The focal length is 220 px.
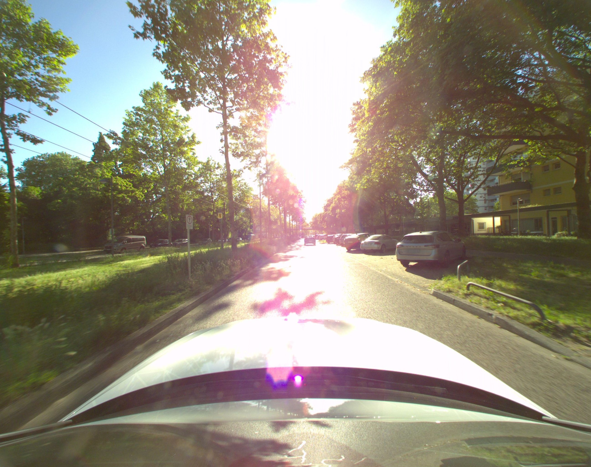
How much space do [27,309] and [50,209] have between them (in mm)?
39108

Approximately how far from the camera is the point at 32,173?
166ft

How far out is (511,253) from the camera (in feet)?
36.3

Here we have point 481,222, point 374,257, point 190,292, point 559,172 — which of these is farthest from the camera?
point 481,222

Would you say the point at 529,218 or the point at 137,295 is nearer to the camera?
the point at 137,295

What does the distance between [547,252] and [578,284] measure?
21.2 ft

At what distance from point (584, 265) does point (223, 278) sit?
1168 centimetres

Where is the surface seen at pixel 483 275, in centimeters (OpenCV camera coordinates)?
(543, 125, 652)

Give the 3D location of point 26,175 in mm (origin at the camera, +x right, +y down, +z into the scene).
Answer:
(-60680, -12419, 49083)

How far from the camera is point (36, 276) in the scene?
8.98 metres

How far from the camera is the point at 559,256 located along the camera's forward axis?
9.23 m

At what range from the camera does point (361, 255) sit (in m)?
15.5

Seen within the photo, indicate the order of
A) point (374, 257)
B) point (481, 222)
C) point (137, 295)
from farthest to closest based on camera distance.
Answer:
point (481, 222)
point (374, 257)
point (137, 295)

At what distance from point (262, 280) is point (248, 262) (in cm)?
311

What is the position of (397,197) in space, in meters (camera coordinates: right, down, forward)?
(13.98, -4.94, 31.69)

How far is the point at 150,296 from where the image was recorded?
5.03m

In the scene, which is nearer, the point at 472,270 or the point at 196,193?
the point at 472,270

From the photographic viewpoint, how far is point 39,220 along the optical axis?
34060 millimetres

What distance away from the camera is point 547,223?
85.7 feet

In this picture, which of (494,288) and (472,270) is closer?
(494,288)

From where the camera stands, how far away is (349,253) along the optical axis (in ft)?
58.0

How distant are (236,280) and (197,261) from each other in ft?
6.06

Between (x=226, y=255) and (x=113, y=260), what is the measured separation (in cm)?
919
